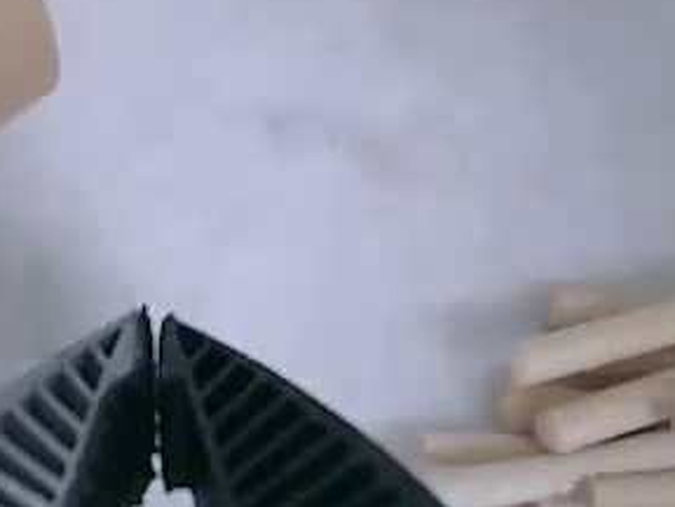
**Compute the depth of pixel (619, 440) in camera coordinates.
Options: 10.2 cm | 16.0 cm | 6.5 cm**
16.0 cm

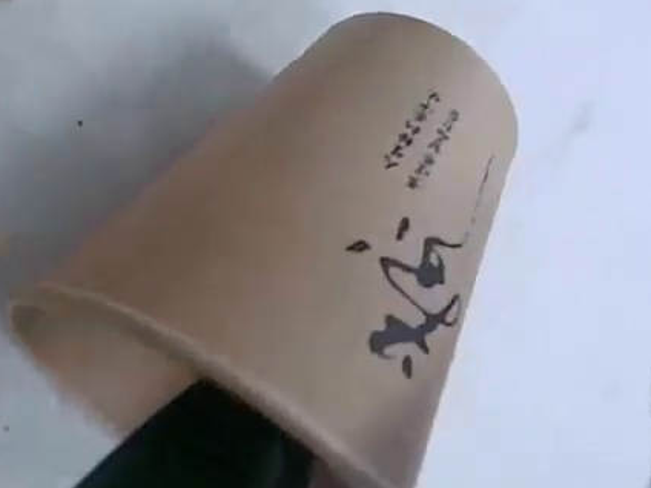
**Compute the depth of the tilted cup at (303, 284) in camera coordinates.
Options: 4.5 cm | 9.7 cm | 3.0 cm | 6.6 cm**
9.7 cm

